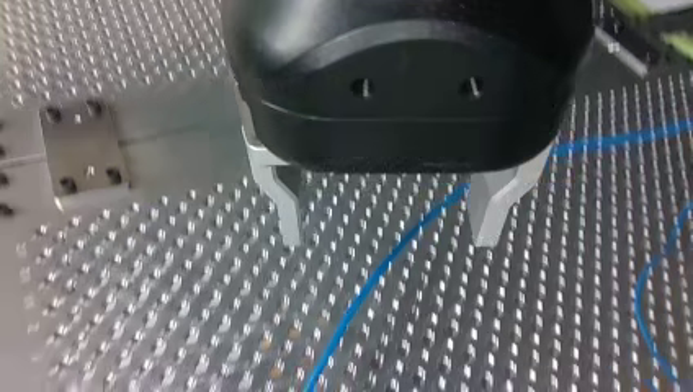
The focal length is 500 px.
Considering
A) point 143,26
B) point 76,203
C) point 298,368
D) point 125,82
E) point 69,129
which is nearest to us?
point 298,368

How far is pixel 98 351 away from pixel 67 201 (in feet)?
0.39

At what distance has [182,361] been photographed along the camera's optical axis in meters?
0.30

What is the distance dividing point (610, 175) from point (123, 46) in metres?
0.47

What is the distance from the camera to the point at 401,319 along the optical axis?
1.110ft

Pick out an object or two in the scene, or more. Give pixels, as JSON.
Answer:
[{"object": "cable", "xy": [384, 270]}]

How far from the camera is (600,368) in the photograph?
34.0 cm

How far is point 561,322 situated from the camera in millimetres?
357

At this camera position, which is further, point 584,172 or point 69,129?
point 584,172

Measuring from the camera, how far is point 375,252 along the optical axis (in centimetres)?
36.9

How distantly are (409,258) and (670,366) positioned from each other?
0.20 m

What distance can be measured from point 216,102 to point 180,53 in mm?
77

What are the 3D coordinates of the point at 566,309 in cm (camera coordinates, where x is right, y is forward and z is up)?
(15.7, 36.5, -7.2)

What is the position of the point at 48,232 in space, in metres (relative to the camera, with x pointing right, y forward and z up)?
(-0.205, 0.336, -0.014)

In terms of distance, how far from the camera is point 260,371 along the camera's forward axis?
0.30m

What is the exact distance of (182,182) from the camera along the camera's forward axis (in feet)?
1.25

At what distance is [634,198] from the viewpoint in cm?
45.1

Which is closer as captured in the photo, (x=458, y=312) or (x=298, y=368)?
(x=298, y=368)
